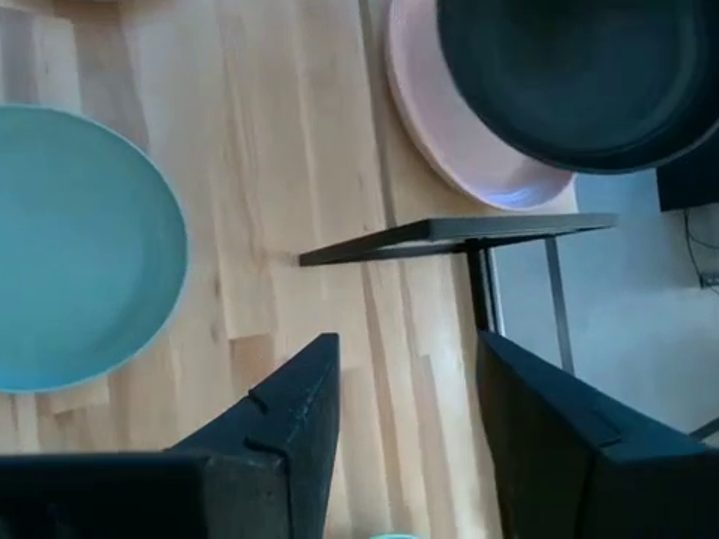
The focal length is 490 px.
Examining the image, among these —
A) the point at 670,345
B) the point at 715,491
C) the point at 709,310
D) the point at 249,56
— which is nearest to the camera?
the point at 715,491

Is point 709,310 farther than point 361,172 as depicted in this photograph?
Yes

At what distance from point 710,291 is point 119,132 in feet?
10.11

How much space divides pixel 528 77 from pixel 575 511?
0.30m

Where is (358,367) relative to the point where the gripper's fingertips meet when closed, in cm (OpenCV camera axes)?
(-1.3, 7.3, 34.5)

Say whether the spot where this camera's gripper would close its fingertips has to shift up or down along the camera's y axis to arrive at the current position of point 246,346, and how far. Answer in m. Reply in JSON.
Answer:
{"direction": "down", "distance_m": 0.045}

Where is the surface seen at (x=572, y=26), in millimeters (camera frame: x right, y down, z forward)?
(139, -159, 313)

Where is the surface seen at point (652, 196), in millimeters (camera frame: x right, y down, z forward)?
(1450, -360, 2370)

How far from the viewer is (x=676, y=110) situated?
303 millimetres

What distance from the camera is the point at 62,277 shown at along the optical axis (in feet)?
1.10

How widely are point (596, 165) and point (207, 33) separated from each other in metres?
0.33

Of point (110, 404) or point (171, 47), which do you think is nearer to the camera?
point (110, 404)

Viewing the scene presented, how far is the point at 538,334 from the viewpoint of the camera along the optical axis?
184.3cm

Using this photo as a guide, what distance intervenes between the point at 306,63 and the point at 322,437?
0.44m

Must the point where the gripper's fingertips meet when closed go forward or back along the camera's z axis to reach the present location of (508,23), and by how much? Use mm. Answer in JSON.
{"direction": "forward", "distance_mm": 200}

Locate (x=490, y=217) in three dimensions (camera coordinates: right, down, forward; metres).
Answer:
(0.084, -0.033, 0.309)

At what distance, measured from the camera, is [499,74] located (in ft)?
0.99

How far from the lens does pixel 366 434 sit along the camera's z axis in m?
0.45

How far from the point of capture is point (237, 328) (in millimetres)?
397

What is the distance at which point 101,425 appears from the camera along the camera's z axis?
33.9 centimetres

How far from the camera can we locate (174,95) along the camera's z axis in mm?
389

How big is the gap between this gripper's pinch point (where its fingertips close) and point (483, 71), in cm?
25.1

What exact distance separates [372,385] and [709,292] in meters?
2.85

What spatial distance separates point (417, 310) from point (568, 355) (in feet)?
5.43

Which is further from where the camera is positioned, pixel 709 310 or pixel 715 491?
pixel 709 310

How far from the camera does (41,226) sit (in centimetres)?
33.1

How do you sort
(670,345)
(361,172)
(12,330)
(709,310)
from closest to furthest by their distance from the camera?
(12,330) → (361,172) → (670,345) → (709,310)
